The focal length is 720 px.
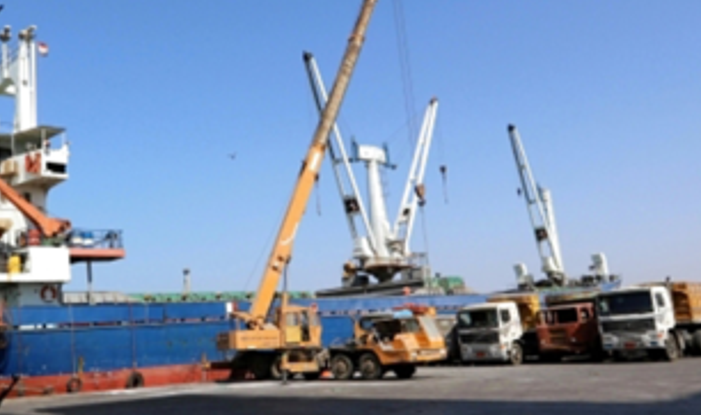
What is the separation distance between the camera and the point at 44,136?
2569 cm

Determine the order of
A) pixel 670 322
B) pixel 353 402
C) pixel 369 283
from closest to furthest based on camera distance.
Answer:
1. pixel 353 402
2. pixel 670 322
3. pixel 369 283

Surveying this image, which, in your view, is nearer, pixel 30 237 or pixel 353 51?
pixel 30 237

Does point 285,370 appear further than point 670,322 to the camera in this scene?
No

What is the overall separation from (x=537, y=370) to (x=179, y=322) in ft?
40.2

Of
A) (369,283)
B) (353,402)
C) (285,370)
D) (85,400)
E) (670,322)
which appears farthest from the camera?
(369,283)

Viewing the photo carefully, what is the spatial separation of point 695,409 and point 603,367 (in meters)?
12.1

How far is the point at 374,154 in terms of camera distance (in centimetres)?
5696

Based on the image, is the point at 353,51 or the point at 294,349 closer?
the point at 294,349

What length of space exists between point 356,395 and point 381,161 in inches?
1605

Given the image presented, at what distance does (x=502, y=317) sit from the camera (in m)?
29.6

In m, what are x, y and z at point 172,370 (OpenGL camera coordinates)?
(-6.56, -6.04, -25.92)

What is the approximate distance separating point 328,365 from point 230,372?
3485 millimetres

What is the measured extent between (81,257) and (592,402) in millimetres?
18046

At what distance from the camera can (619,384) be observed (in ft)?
59.7

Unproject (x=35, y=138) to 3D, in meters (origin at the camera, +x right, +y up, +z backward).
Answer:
(-11.99, 2.62, -25.70)

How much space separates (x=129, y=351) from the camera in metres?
24.3

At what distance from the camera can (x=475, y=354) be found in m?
29.8

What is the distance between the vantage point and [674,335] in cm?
2771

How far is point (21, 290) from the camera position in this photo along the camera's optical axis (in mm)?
23406

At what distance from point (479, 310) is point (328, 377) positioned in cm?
783

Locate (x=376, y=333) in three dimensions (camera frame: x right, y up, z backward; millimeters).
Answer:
(666, -3918, -23151)

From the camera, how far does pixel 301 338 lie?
23.4m
